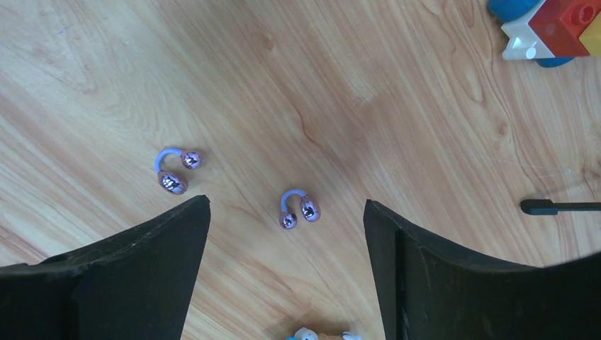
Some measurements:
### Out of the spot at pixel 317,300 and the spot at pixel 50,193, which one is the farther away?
The spot at pixel 317,300.

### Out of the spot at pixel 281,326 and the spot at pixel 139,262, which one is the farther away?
The spot at pixel 281,326.

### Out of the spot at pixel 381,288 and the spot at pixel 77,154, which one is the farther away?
The spot at pixel 77,154.

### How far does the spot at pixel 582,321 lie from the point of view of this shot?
About 1.5 inches.

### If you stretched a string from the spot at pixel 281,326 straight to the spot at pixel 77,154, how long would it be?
About 7.6 inches.

